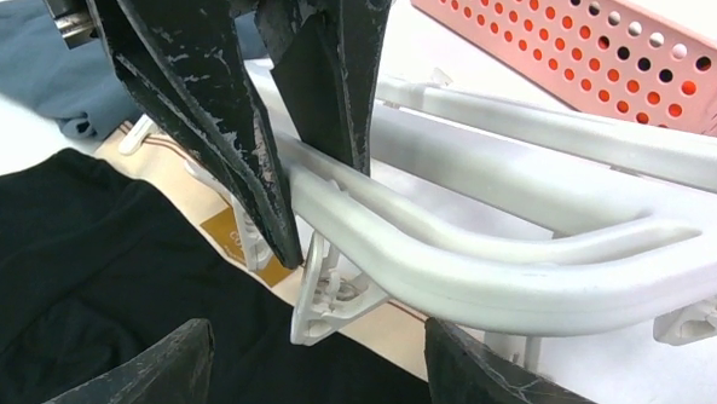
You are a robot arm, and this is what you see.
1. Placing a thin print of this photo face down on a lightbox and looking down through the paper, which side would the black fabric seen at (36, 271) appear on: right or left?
right
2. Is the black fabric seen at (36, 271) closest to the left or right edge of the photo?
left
